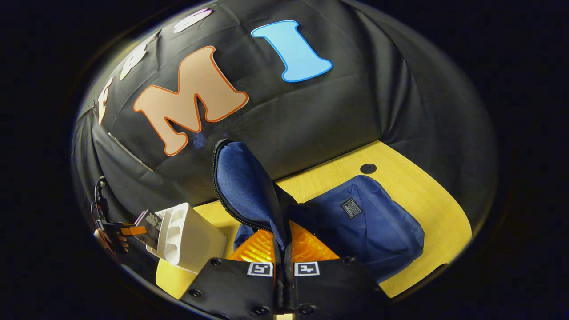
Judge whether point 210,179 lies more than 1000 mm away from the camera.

no

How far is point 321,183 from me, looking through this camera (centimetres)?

It's about 40.6 cm away.

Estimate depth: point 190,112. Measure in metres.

I'd say 0.317 m.

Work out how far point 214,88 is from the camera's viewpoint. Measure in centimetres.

The depth is 29.8 cm.

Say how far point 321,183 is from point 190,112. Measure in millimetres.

About 451 mm.

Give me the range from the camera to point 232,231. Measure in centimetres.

That's 38.8 cm.

